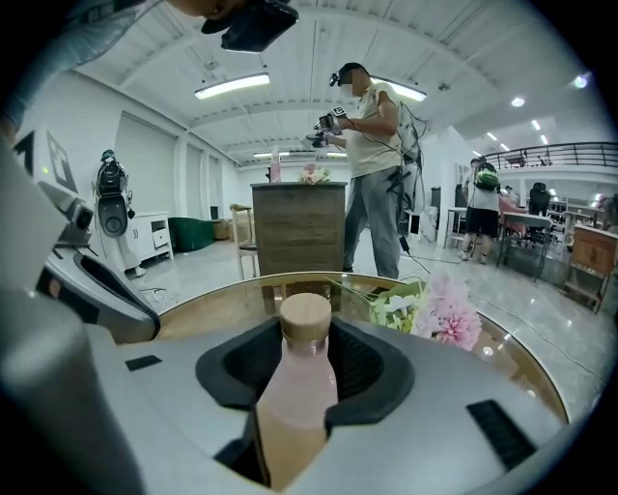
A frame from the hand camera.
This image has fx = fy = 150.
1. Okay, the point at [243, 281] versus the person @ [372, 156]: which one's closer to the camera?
the point at [243, 281]
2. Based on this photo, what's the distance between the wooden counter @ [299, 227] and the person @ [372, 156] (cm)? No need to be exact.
approx. 60 cm
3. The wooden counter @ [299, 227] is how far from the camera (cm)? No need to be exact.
approx. 72 cm
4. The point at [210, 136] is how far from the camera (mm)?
approx. 2956 mm
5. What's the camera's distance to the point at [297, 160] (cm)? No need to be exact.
approx. 446 cm
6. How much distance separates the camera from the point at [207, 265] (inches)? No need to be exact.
approx. 68 in
